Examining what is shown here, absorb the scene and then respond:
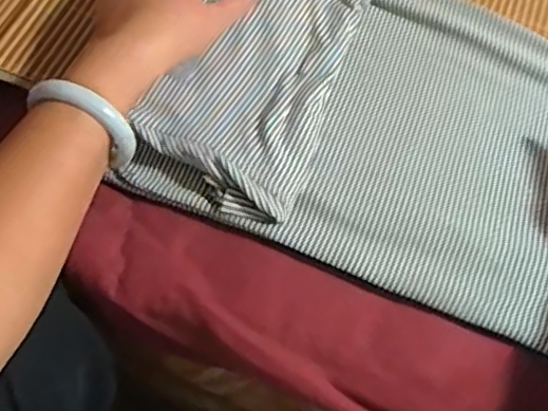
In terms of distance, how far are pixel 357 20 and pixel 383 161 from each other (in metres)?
0.119

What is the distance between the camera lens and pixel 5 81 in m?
0.532

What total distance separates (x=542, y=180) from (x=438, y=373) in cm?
16.0

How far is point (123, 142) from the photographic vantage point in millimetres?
453

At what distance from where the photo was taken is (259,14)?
0.542m

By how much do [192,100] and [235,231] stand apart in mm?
100

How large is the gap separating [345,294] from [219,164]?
4.77 inches

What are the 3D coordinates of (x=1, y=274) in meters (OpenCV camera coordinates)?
(-0.151, 0.037, 0.398)

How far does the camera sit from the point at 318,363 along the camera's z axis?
493 mm

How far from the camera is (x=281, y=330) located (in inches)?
19.35

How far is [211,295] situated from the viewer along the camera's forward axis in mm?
491

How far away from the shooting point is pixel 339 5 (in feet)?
1.842

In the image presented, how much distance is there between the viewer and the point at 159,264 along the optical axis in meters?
0.488

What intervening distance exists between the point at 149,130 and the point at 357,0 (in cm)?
20.3

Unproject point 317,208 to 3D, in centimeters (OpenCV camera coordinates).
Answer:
(3.0, 0.1, 50.0)

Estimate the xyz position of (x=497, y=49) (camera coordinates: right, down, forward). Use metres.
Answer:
(0.179, -0.125, 0.567)

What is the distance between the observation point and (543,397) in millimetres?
468

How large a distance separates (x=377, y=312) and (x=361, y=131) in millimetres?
135
